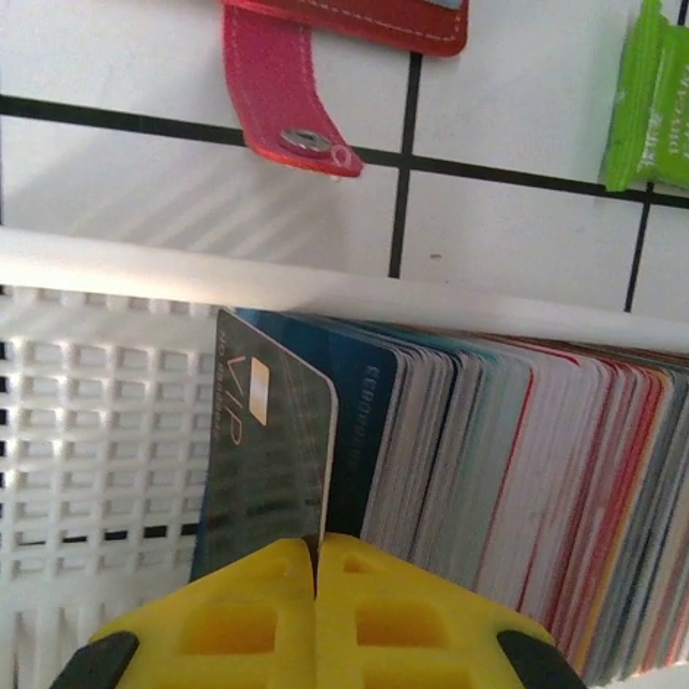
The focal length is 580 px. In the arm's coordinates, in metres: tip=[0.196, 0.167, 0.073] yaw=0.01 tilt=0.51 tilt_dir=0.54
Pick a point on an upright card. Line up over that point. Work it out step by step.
Upright card: at (262, 439)
Spot straight below the gripper: (253, 506)
Error right in the picture ≈ 0.000 m
Error up in the picture ≈ 0.015 m
Picture right, in the arm's axes = (cos(yaw), sin(yaw)) = (cos(0.01), sin(0.01)) = (1.000, 0.010)
Picture up, in the arm's axes = (-sin(yaw), cos(yaw)) = (-0.010, 1.000)
Move = error right × picture right + error up × picture up = 0.000 × (1.000, 0.010) + 0.015 × (-0.010, 1.000) = (0.000, 0.015) m
Goal = tip + move = (0.196, 0.167) + (0.000, 0.015) = (0.196, 0.182) m
Length of the move = √(0.000² + 0.015²) = 0.015 m
Lined up before the move (within 0.02 m)? 0.015 < 0.02, so yes
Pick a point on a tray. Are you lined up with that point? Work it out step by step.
Tray: at (50, 381)
Spot straight below the gripper: (253, 506)
Error right in the picture ≈ -0.034 m
Error up in the picture ≈ 0.021 m
Picture right, in the arm's axes = (cos(yaw), sin(yaw)) = (cos(0.01), sin(0.01)) = (1.000, 0.010)
Picture up, in the arm's axes = (-sin(yaw), cos(yaw)) = (-0.010, 1.000)
Move = error right × picture right + error up × picture up = -0.034 × (1.000, 0.010) + 0.021 × (-0.010, 1.000) = (-0.034, 0.021) m
Goal = tip + move = (0.196, 0.167) + (-0.034, 0.021) = (0.162, 0.188) m
Length of the move = √((-0.034)² + 0.021²) = 0.040 m
Lined up (within 0.02 m)? 0.040 ≥ 0.02, so no
